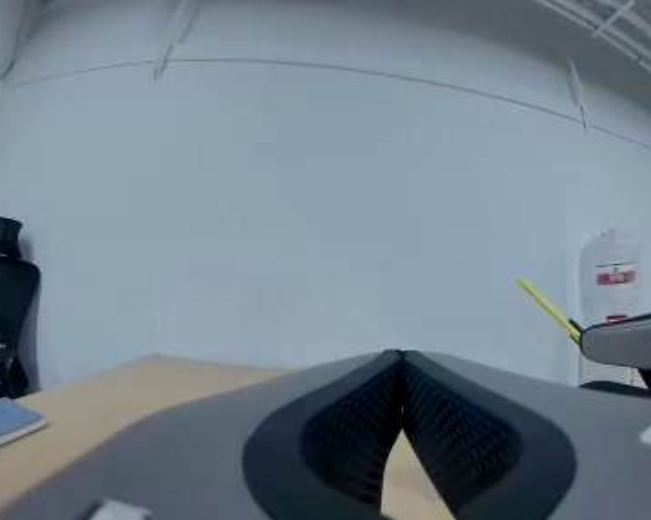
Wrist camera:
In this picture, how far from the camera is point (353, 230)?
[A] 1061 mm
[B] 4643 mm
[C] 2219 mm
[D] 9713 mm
A

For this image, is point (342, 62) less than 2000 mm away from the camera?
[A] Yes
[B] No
A

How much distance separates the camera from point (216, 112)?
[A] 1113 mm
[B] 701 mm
A

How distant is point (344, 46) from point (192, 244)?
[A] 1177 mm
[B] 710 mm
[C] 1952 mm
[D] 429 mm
A

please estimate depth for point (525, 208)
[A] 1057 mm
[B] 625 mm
A

